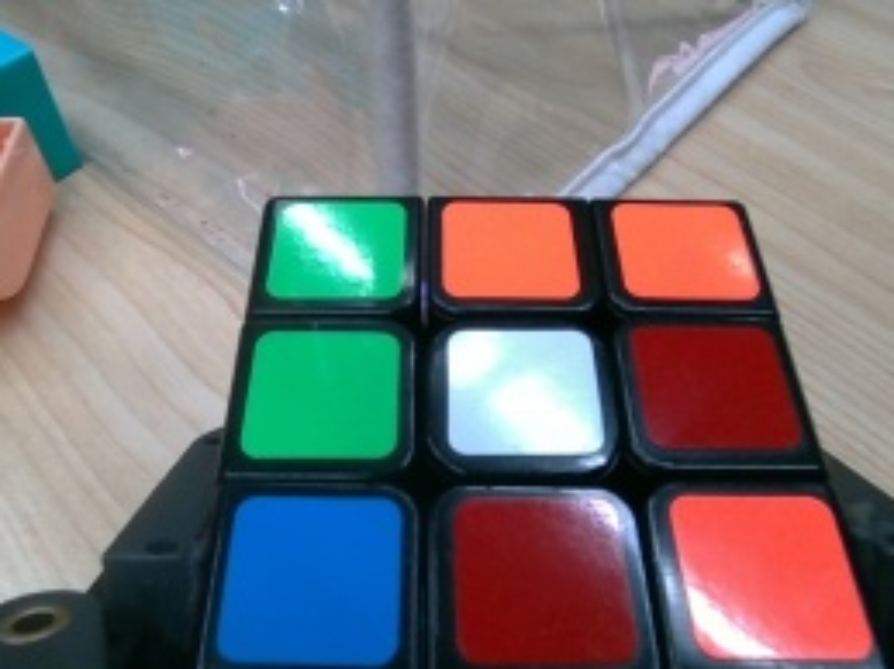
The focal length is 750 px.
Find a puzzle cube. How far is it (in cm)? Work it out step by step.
Location: (540, 432)
Edge pixels: (224, 488), (828, 496)
Size in pixels = √((828 - 224)² + (496 - 488)²) = 604 px
Real size ≈ 5.5 cm
Depth = focal length × real size / size in pixels = 750 × 5.5 / 604 = 6.8 cm
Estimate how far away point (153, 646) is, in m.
0.071
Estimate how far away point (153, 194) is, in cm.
18.8
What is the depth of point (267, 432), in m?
0.073
